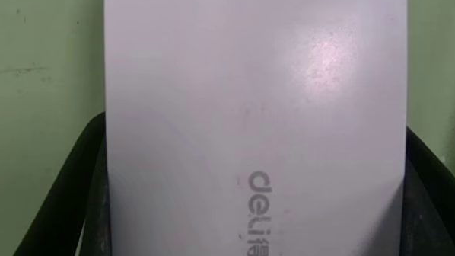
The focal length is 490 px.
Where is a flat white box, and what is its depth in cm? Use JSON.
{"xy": [254, 58], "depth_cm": 10.5}
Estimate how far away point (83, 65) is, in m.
0.132
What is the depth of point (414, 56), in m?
0.130
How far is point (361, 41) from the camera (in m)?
0.104
